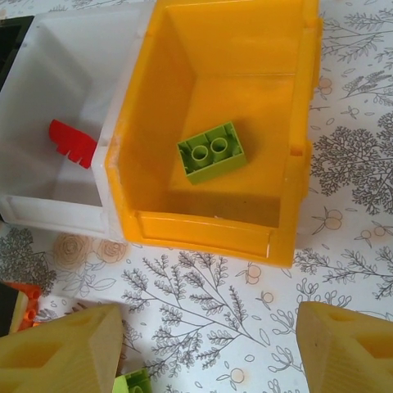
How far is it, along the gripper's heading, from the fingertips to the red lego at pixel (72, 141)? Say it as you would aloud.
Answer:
Twenty-one centimetres.
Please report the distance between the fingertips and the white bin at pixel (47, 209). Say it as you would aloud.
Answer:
Twenty centimetres.
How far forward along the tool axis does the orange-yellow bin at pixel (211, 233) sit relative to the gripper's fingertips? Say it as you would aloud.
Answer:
Eleven centimetres.
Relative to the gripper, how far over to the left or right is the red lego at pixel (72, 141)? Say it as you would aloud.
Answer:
Twelve centimetres to the left.
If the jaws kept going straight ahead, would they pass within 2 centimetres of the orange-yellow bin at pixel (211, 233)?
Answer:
No.
